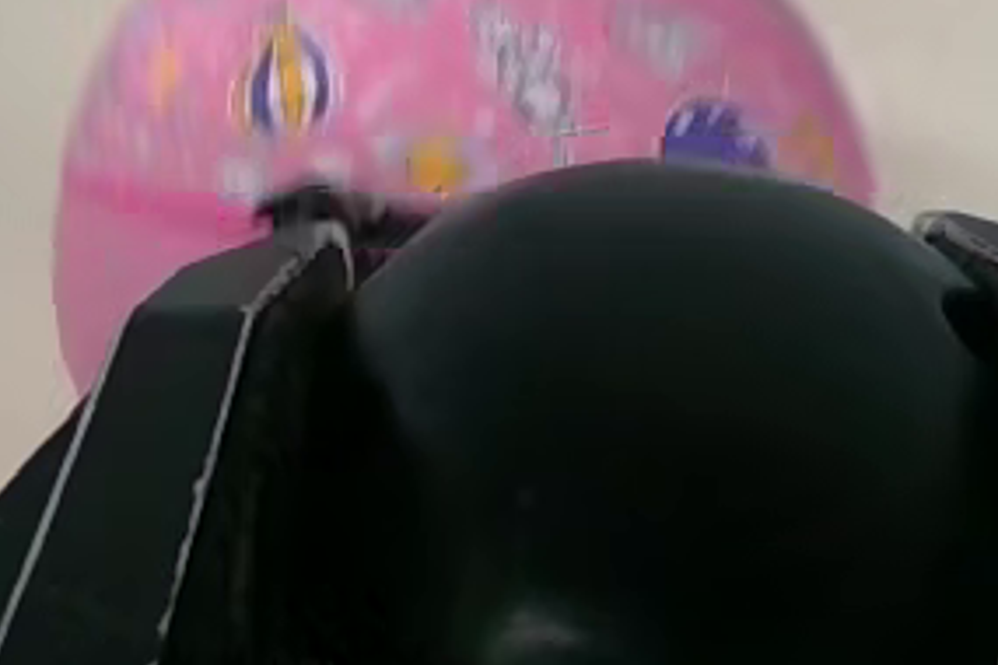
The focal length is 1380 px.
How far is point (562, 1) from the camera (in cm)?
26.1
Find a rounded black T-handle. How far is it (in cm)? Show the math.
Pixel: (663, 428)
Opposite edges: (321, 505), (983, 516)
Size in the image = √((983 − 321)² + (516 − 505)²) = 662 px
Physical size ≈ 3.7 cm
Depth = focal length × physical size / size in the image = 1380 × 3.7 / 662 = 7.7 cm
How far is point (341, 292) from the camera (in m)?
0.096
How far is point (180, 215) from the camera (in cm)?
26.0
